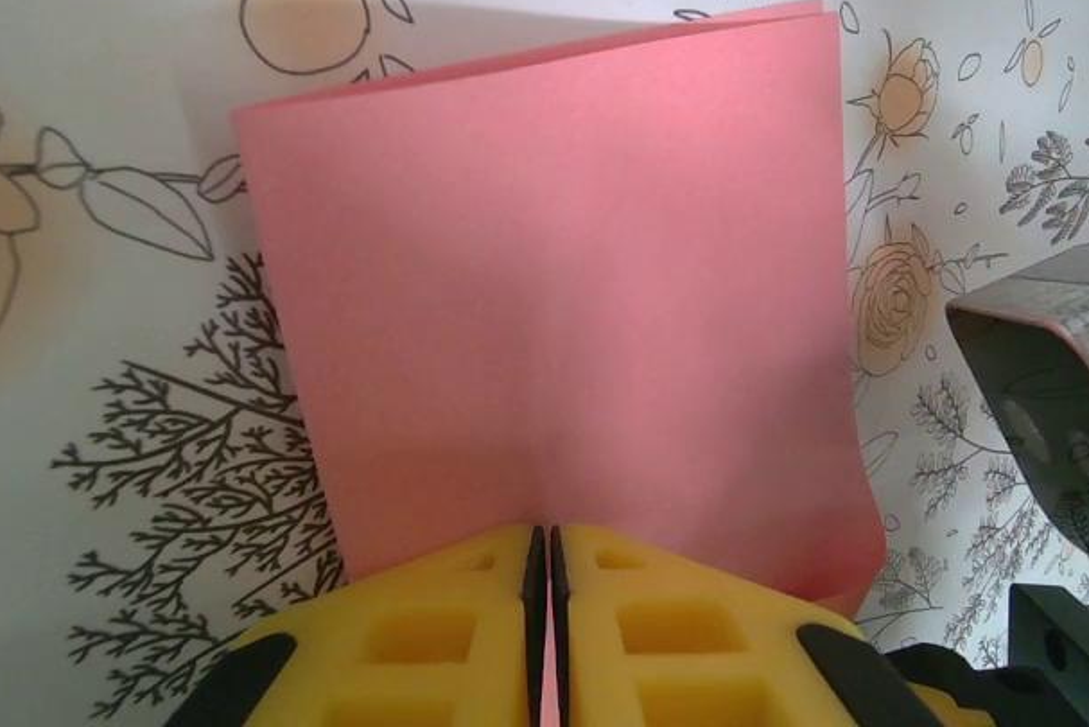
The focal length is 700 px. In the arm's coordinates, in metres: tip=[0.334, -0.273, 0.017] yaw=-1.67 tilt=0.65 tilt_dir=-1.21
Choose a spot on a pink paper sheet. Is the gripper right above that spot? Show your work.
Pink paper sheet: pixel (557, 264)
Spot straight below the gripper: (538, 546)
Offset right in the picture ≈ 0.000 m
Offset up in the picture ≈ 0.039 m
Picture right, in the arm's axes = (cos(yaw), sin(yaw)) = (cos(-1.67), sin(-1.67)) = (-0.099, -0.995)
Picture up, in the arm's axes = (-sin(yaw), cos(yaw)) = (0.995, -0.099)
Move = offset right × picture right + offset up × picture up = 0.000 × (-0.099, -0.995) + 0.039 × (0.995, -0.099) = (0.039, -0.004) m
New position = tip + move = (0.334, -0.273) + (0.039, -0.004) = (0.373, -0.277) m
Distance to move = √(0.039² + (-0.004)²) = 0.039 m
Lined up (within 0.02 m)? 0.039 ≥ 0.02, so no
